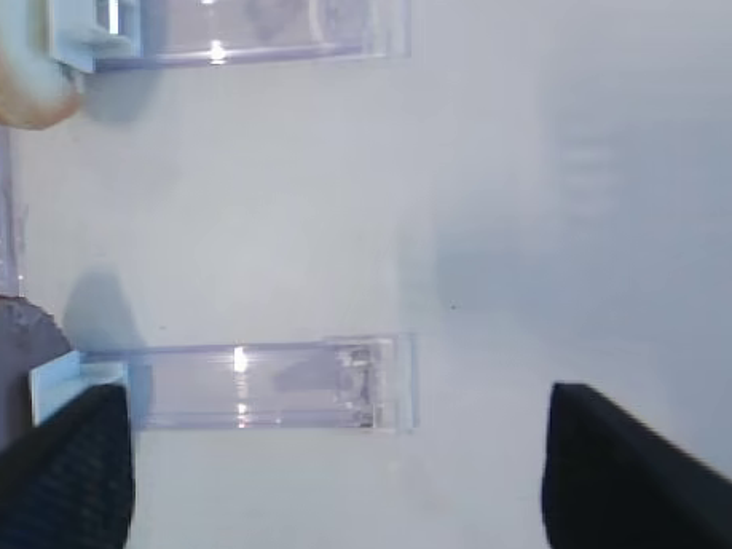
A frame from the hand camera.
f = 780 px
<question>Let me know the depth of the point at 643,463. Answer in a sentence.</question>
<answer>Measured from the camera, the point at 643,463 is 93 mm away.</answer>
<question>Depth reading at the point at 463,29? Answer in a sentence.</question>
<answer>The distance from the camera to the point at 463,29 is 299 mm.</answer>
<question>Tell me how far into the scene the point at 367,197 sits, measured from the camera. Answer in a sentence.</question>
<answer>From the viewpoint of this photo, the point at 367,197 is 308 mm away.</answer>
<question>In this picture, how far from the camera is the point at 168,532? Answer in a sentence.</question>
<answer>The point at 168,532 has a depth from the camera of 330 mm.</answer>
<question>Estimate the distance between the camera and the point at 354,299. Answer in a sentence.</question>
<answer>The range from the camera to the point at 354,299 is 313 mm.</answer>
